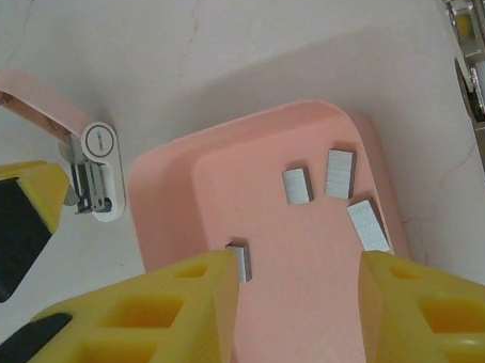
What distance lies between the tray at [264, 137] and the tips of the gripper?
[1] 5 inches [2] 8 inches [3] 4 inches

1

